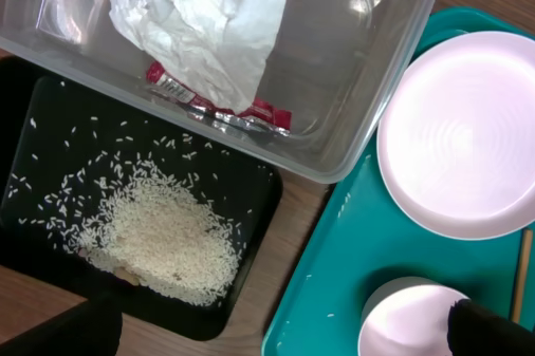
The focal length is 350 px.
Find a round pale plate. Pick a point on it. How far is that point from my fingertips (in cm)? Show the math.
Where the fingertips would meet: pixel (283, 313), depth ≈ 9.5 cm
Round pale plate: pixel (481, 135), depth ≈ 32.4 cm
Forward = object depth - fingertip depth = 32.4 - 9.5 = 22.9 cm
Right of the fingertips ≈ 18.6 cm
Down from the fingertips ≈ -8.7 cm
Total distance = √(forward² + right² + down²) = √(22.9² + 18.6² + (-8.7)²) = 30.8 cm
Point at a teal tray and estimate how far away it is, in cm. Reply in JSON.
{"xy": [368, 248], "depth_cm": 34.8}
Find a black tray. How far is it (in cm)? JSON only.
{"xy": [6, 246], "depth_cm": 34.4}
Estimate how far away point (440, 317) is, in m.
0.35
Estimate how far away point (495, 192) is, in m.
0.33
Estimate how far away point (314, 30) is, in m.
0.31
